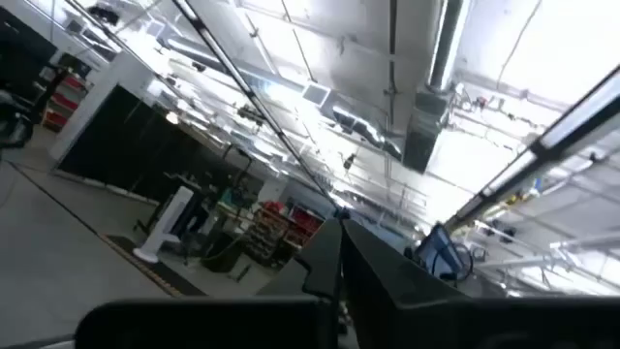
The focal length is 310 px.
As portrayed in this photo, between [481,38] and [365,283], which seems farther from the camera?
[481,38]

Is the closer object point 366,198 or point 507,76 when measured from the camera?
point 507,76

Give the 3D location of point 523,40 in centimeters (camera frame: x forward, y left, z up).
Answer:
(212.0, -144.2, 93.9)

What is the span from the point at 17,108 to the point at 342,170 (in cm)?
364.6

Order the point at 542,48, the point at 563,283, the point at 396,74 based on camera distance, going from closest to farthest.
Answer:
the point at 542,48
the point at 396,74
the point at 563,283

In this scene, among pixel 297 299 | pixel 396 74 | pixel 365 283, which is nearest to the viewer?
pixel 297 299

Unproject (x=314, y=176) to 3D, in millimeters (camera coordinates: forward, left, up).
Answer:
(4802, -26, 10)

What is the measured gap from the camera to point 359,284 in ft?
0.26

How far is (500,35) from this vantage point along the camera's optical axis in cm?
217.5

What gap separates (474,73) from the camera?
2572 millimetres

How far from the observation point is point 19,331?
4.944ft

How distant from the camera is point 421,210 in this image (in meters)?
4.55

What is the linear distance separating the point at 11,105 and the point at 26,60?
14.37 inches

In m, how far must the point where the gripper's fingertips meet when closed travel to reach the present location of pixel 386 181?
4.68

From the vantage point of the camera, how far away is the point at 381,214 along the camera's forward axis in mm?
4726

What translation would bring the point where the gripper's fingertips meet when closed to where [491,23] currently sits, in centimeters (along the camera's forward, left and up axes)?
(202.1, -121.8, 107.5)

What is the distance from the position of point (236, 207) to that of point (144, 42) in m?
2.59

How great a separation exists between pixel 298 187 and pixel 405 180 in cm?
159.1

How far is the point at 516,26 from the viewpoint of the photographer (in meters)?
2.06

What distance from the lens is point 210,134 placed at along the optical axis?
4.74 m

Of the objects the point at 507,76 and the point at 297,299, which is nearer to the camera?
the point at 297,299

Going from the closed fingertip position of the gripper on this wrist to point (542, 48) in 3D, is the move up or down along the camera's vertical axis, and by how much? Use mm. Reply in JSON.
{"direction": "up", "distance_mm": 893}

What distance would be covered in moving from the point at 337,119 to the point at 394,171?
4.064 ft

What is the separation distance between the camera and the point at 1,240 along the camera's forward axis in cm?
206.5

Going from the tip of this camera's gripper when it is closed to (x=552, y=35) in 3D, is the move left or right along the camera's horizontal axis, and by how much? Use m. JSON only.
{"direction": "right", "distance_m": 1.537}

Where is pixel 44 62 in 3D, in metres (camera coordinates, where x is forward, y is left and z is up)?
(2.498, 2.162, 0.926)

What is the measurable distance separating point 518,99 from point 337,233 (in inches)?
120.47
